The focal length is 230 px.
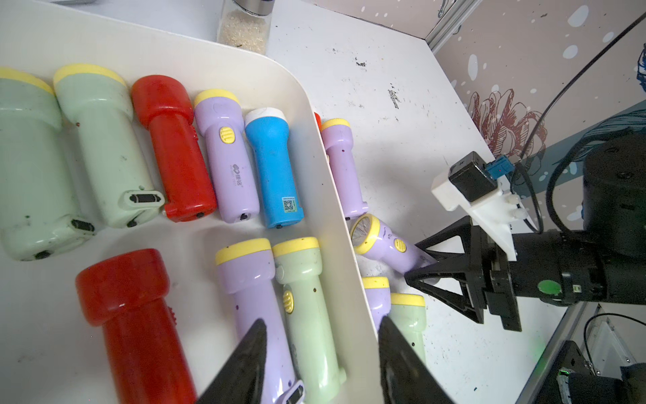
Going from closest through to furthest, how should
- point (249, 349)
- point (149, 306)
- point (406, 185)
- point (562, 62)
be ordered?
1. point (249, 349)
2. point (149, 306)
3. point (406, 185)
4. point (562, 62)

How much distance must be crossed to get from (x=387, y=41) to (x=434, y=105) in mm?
189

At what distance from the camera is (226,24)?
0.858 ft

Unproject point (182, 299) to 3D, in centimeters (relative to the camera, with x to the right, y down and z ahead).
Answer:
(-11.3, 7.8, 18.4)

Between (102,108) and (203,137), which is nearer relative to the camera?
(102,108)

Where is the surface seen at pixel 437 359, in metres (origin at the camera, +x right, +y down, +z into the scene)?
(0.140, 0.183, 0.273)

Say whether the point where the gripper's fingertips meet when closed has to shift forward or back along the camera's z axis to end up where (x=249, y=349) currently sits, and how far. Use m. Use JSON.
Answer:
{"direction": "back", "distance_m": 0.020}

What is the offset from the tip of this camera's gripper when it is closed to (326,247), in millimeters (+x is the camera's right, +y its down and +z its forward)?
(4, -6, 118)

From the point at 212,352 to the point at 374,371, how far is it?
0.415 feet

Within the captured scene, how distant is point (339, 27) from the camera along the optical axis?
1.574 feet

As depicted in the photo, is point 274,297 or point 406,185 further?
point 406,185

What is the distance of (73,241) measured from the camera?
0.155m

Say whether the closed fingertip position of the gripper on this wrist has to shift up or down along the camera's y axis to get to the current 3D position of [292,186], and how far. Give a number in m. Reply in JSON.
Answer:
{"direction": "up", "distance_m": 0.061}

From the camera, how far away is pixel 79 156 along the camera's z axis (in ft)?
0.589

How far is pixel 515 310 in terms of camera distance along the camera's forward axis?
19.7 centimetres

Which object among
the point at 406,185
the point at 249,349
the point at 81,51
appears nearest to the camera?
the point at 249,349

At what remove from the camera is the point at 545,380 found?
34.3 centimetres

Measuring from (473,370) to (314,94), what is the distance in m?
0.421

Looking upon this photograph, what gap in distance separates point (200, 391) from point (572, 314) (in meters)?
0.651

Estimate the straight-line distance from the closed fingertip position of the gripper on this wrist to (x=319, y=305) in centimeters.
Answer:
10.5

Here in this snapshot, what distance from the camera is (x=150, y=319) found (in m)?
0.145

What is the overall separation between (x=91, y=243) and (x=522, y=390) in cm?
52.4

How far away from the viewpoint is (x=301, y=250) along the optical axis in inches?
7.80

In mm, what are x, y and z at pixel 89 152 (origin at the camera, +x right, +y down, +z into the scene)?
(-170, -31, 165)

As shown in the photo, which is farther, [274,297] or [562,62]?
[562,62]

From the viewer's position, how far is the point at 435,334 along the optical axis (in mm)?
286

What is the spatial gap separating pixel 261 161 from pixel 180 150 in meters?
0.071
